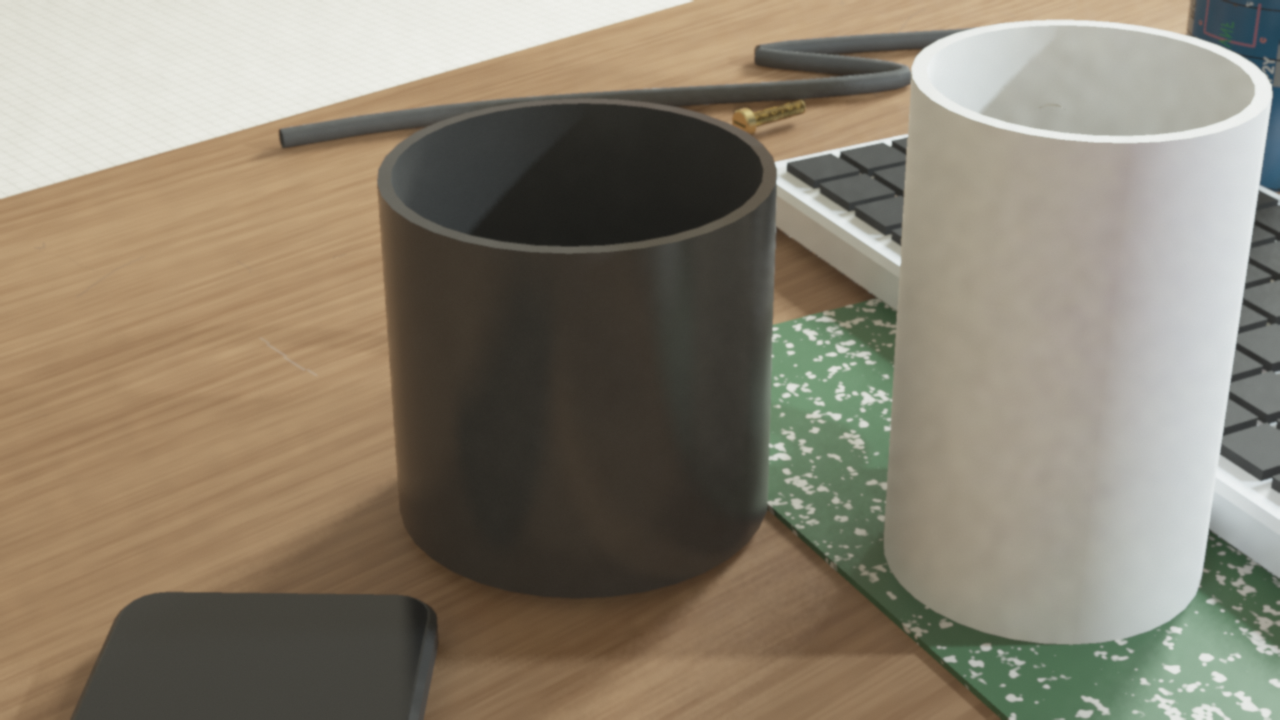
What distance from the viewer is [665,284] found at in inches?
16.46

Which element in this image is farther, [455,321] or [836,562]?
[836,562]

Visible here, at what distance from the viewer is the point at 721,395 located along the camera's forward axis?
44.0 cm

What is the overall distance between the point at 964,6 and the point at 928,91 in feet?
1.398

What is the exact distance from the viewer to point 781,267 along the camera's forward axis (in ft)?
1.975

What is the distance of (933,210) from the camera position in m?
0.408

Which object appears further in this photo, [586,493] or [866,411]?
[866,411]

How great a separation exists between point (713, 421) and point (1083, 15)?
42.3 cm

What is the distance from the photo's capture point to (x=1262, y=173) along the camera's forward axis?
630 mm

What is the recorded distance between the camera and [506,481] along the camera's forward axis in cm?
43.8

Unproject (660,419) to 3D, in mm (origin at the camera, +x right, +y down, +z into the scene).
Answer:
(4, 12, 432)

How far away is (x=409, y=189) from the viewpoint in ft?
1.523

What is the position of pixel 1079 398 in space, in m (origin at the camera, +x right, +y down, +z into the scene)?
(0.087, 0.008, 0.406)

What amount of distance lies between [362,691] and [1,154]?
227.5 cm

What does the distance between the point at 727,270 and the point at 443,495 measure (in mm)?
81

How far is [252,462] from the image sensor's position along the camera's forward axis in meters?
0.504

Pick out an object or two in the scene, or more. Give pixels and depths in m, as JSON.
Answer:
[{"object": "bolt", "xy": [766, 116], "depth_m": 0.694}]

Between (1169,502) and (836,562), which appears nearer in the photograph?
(1169,502)
